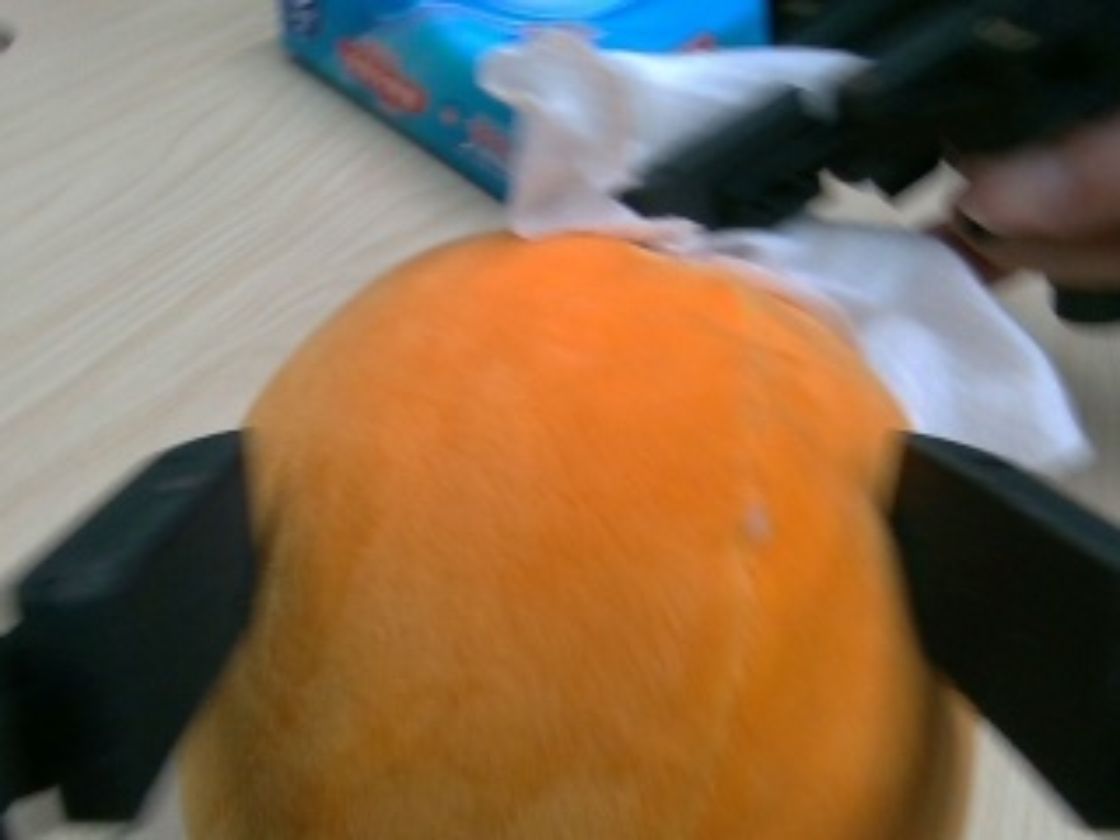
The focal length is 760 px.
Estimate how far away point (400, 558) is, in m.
0.080
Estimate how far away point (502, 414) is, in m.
0.095
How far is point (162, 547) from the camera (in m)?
0.065
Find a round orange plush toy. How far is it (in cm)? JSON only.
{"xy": [579, 645], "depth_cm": 7.5}
